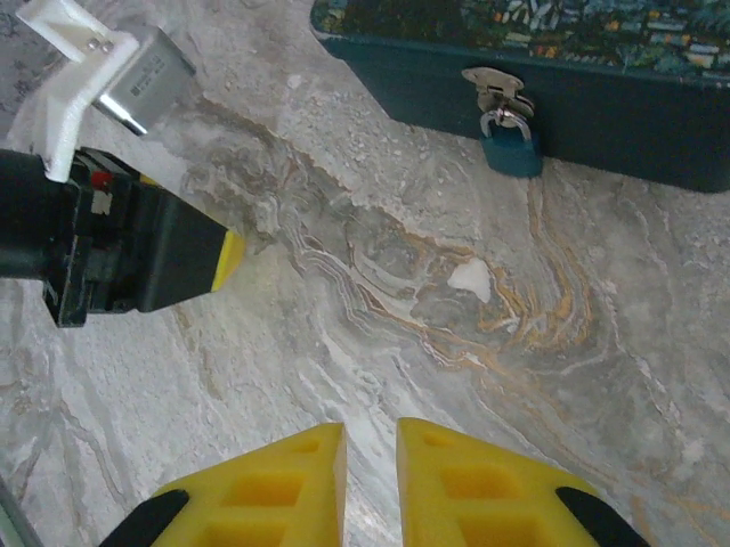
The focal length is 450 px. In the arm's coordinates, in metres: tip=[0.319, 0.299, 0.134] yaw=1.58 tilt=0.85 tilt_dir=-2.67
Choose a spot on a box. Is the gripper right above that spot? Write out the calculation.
Box: pixel (639, 109)
Spot straight below the gripper: (493, 423)
Error right in the image ≈ 0.068 m
Error up in the image ≈ 0.094 m
Image right, in the arm's axes = (cos(yaw), sin(yaw)) = (cos(1.58), sin(1.58)) = (-0.009, 1.000)
Image up, in the arm's axes = (-sin(yaw), cos(yaw)) = (-1.000, -0.009)
Move = error right × image right + error up × image up = 0.068 × (-0.009, 1.000) + 0.094 × (-1.000, -0.009) = (-0.095, 0.067) m
Target = tip + move = (0.319, 0.299) + (-0.095, 0.067) = (0.224, 0.366) m
Length of the move = √((-0.095)² + 0.067²) = 0.116 m
Lined up (within 0.02 m)? 0.116 ≥ 0.02, so no
